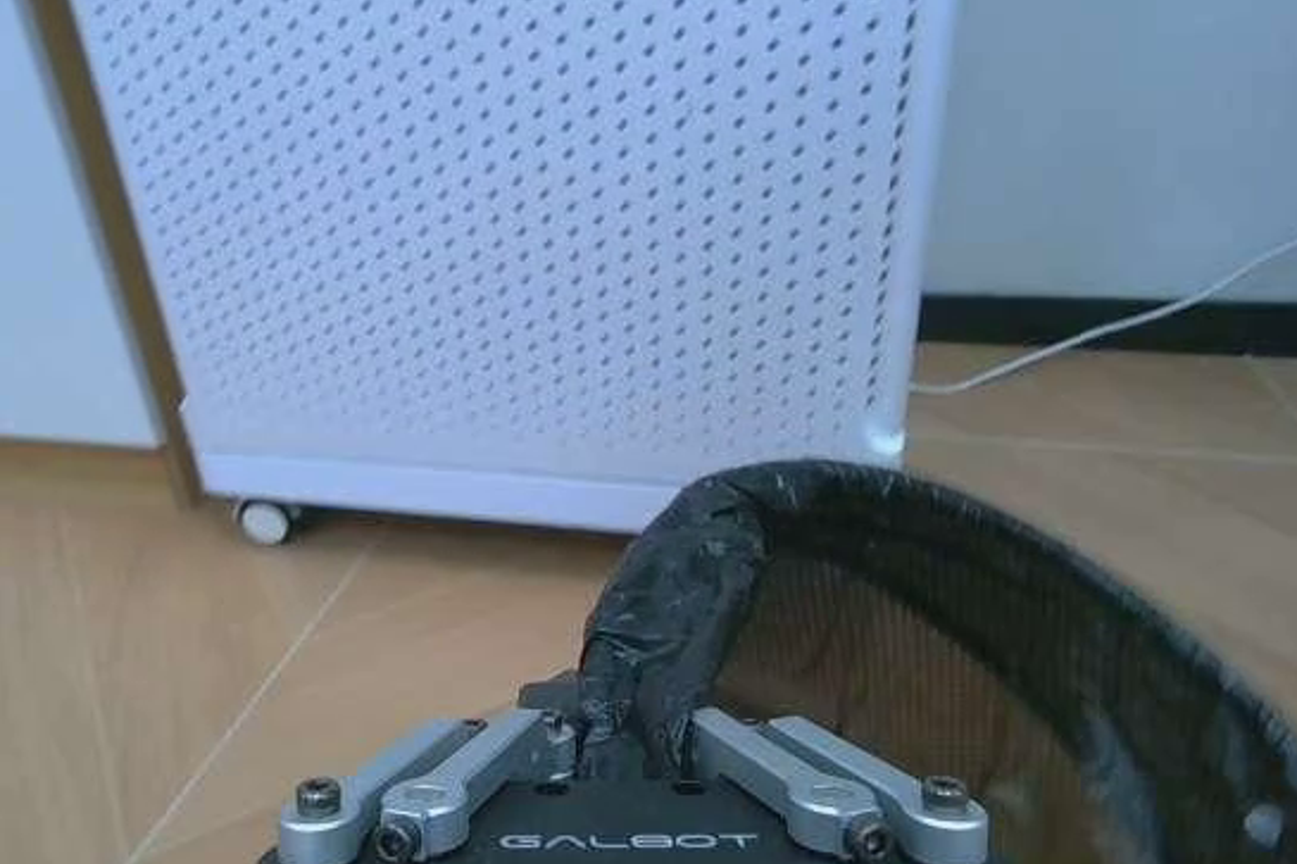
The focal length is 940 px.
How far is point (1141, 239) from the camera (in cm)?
98.0
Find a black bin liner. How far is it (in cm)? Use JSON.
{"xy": [867, 600], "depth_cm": 27.2}
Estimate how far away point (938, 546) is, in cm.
26.2
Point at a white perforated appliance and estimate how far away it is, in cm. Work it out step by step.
Location: (529, 198)
Edge pixels: (136, 215), (926, 215)
Size in pixels = 926 − 136 = 790 px
Real size ≈ 54.2 cm
Depth = focal length × real size ÷ size in pixels = 940 × 54.2 ÷ 790 = 64.5 cm
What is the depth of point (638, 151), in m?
0.560
